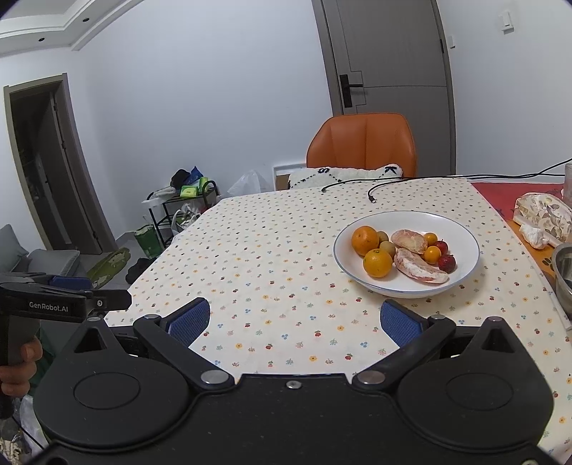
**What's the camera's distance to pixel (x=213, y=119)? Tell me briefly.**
Relative to the camera, pixel (x=213, y=119) sits at a depth of 1.88 meters.

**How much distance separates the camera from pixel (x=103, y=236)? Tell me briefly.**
In camera coordinates, pixel (x=103, y=236) has a depth of 2.39 meters.

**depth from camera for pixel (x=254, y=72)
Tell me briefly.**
Seen from the camera, pixel (x=254, y=72) lies at a depth of 1.65 meters.

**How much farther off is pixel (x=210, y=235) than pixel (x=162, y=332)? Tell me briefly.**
Relative to the camera, pixel (x=210, y=235) is deeper than pixel (x=162, y=332) by 0.50 meters.

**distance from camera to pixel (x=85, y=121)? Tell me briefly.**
From where the picture was taken, pixel (x=85, y=121) is about 1.96 meters away.

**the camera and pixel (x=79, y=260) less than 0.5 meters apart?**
No.

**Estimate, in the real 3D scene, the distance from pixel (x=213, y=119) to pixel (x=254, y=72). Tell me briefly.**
Pixel (x=213, y=119) and pixel (x=254, y=72) are 0.49 meters apart.

